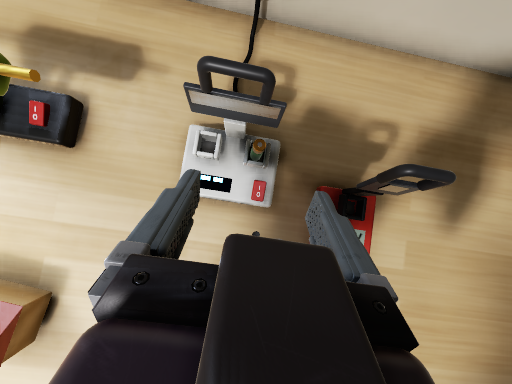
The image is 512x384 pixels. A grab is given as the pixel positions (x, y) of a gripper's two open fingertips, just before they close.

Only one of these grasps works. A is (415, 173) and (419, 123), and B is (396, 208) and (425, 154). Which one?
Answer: B

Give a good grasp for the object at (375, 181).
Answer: [[402, 195], [406, 161]]

